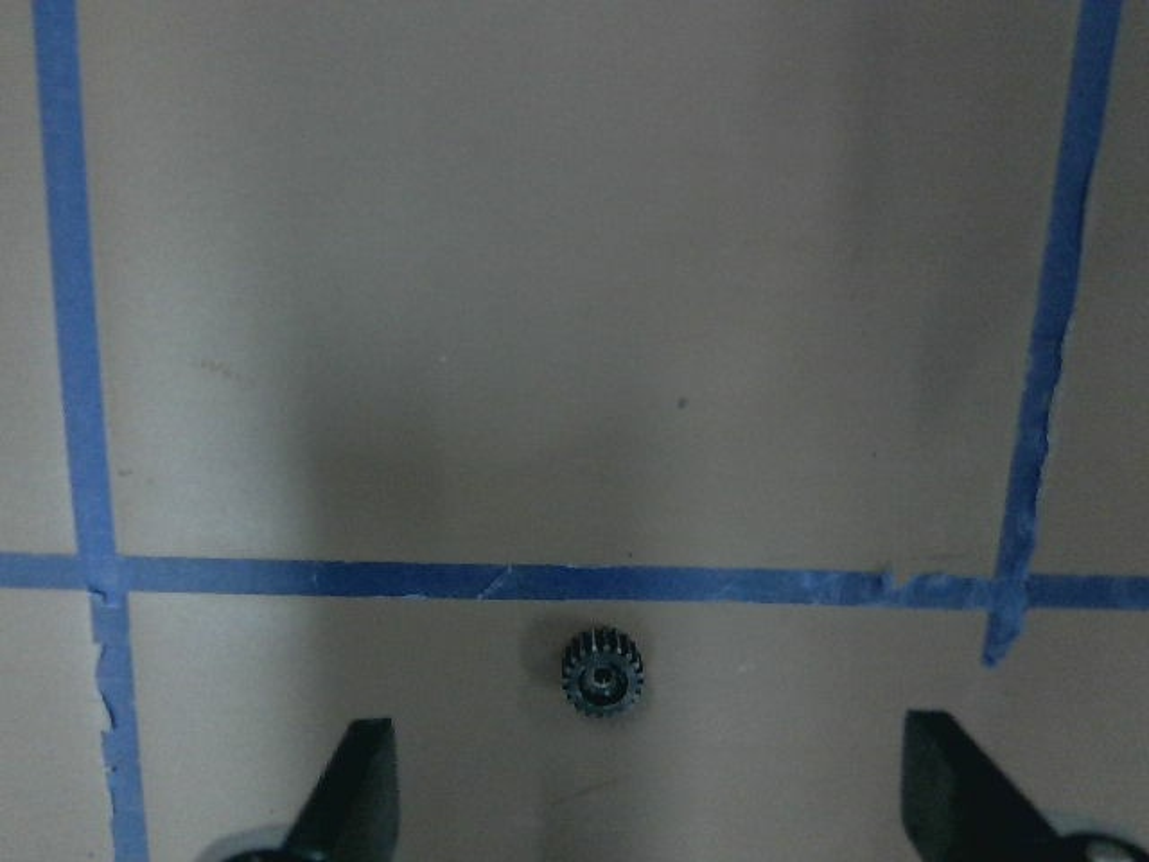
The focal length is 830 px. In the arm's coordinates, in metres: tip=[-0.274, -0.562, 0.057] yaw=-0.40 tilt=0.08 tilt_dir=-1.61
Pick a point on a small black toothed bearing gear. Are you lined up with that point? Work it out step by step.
Small black toothed bearing gear: pixel (604, 681)
Going straight down, the gripper lands at: (619, 601)
Error right in the picture ≈ -0.004 m
Error up in the picture ≈ -0.020 m
Picture right, in the arm's axes = (cos(yaw), sin(yaw)) = (cos(-0.40), sin(-0.40)) = (0.921, -0.389)
Picture up, in the arm's axes = (-sin(yaw), cos(yaw)) = (0.389, 0.921)
Move = error right · picture right + error up · picture up = -0.004 · (0.921, -0.389) + (-0.020) · (0.389, 0.921) = (-0.011, -0.017) m
New position = tip + move = (-0.274, -0.562) + (-0.011, -0.017) = (-0.285, -0.579) m
Length of the move = √((-0.011)² + (-0.017)²) = 0.02025 m
Lined up (within 0.02 m)? 0.02025 ≥ 0.02, so no
